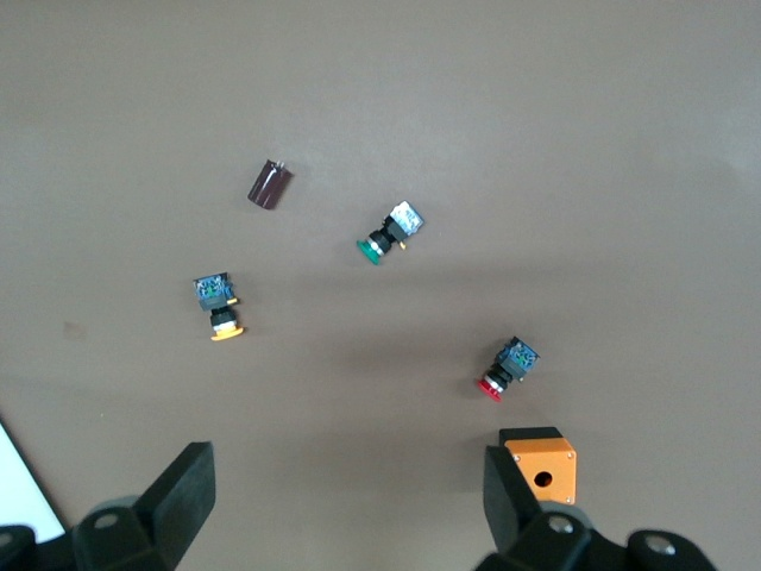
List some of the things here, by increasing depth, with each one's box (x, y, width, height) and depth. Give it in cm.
dark brown cylinder: [247, 161, 46, 48], 53.0 cm
orange block: [504, 438, 73, 66], 54.4 cm

